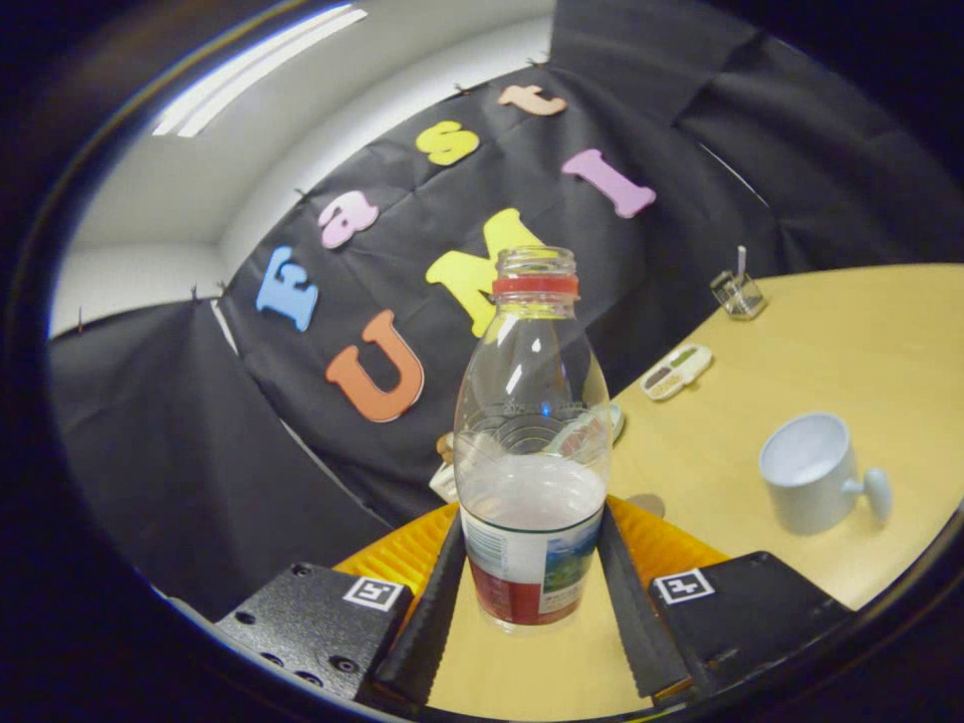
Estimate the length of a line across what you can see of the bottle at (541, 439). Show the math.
True size ≈ 5.2 cm
Endpoints: (454, 439), (610, 439)
Size in pixels = 610 - 454 = 156 px
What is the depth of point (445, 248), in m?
0.88
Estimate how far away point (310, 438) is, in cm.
92.2
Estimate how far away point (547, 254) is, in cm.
9.9
